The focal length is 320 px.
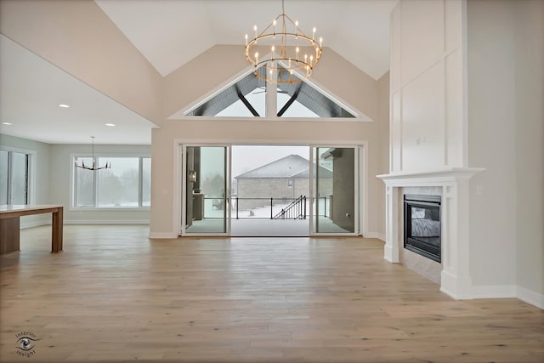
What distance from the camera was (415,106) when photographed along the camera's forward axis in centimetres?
418

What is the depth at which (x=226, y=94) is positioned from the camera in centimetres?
712

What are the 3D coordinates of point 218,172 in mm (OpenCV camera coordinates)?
(-1225, -193, 7164)

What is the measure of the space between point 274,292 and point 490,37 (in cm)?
353

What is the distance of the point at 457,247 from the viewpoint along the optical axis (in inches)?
129

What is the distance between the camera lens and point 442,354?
2.18 m

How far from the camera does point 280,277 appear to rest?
13.0ft

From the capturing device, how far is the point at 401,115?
4570mm

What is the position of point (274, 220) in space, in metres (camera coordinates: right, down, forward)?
(0.10, 1.36, 11.01)

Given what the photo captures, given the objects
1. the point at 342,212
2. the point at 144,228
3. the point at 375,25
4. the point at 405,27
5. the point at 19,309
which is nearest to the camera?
the point at 19,309

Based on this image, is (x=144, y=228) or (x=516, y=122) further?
(x=144, y=228)

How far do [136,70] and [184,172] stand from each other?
7.86 ft

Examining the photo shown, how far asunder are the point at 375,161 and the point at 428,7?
12.1 ft

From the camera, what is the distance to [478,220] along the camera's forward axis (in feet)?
10.8

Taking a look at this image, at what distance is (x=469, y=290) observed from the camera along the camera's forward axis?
326 centimetres

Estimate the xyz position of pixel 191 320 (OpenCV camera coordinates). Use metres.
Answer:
(-0.69, 1.18, 2.69)

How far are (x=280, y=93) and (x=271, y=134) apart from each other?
3.25 feet

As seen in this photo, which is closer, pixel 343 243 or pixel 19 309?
pixel 19 309

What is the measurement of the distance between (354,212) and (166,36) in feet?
17.4

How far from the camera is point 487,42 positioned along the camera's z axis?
3318 millimetres

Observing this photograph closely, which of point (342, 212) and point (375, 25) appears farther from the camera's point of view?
point (342, 212)

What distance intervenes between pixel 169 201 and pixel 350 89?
4758 mm

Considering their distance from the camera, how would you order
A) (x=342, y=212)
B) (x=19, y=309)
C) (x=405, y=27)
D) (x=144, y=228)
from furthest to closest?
1. (x=144, y=228)
2. (x=342, y=212)
3. (x=405, y=27)
4. (x=19, y=309)
